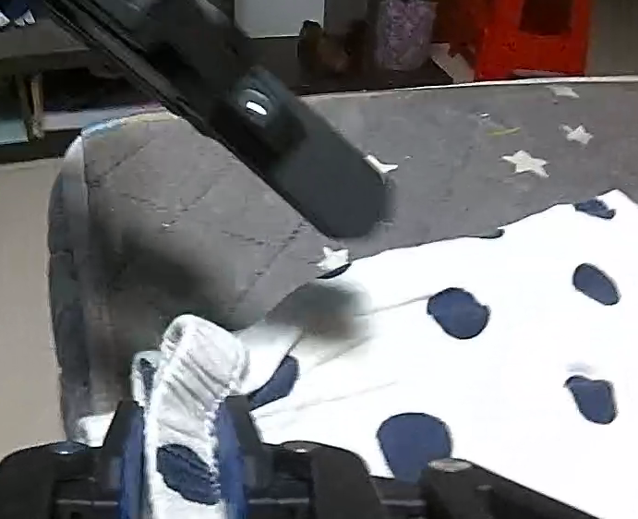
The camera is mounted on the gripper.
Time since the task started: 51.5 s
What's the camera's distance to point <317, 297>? Somewhere near 202 millimeters.
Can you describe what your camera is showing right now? My gripper is holding a gathered edge of a white cloth with dark blue spots, which is spread over a grey quilted surface. A dark, elongated part reaches in from the upper left above the cloth. In the background there are some shelves and a bright red object.
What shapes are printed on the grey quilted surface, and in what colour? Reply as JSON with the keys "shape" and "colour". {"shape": "stars", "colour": "white"}
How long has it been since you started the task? It has been 51.5 seconds since I started the task.
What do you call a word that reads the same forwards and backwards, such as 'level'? A word that reads the same in both directions is called a palindrome.
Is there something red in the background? Yes, near the top right.
